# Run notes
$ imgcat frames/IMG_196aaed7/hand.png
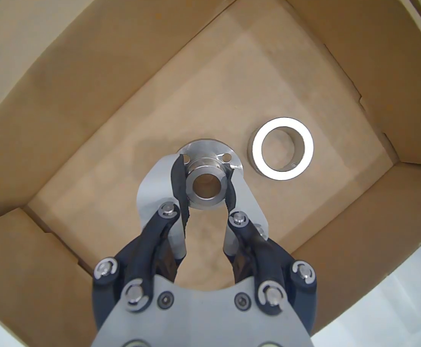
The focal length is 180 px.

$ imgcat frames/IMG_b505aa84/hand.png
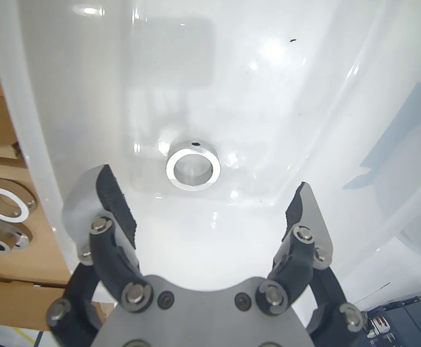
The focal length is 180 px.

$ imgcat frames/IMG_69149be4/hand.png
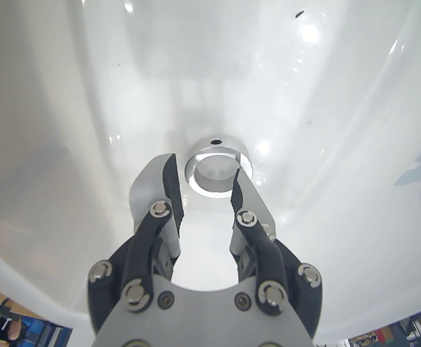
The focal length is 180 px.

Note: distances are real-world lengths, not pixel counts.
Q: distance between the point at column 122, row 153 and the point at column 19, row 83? 7.3 centimetres
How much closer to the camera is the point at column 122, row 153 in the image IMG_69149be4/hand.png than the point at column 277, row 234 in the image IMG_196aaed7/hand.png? 2.7 centimetres
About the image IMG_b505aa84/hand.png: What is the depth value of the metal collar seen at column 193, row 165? 17.5 centimetres
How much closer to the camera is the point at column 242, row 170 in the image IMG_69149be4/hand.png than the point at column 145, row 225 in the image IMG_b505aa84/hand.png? 9.3 centimetres
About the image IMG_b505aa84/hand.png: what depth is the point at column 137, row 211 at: 20.8 centimetres
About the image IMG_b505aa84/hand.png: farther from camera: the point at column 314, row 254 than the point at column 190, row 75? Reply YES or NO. NO
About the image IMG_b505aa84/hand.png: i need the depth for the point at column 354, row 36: 13.2 centimetres
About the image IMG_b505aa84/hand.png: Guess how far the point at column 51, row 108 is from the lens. 13.0 centimetres
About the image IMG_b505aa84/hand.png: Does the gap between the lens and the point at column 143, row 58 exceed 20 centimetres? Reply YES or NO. NO
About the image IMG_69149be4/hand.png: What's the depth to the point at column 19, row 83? 9.3 centimetres
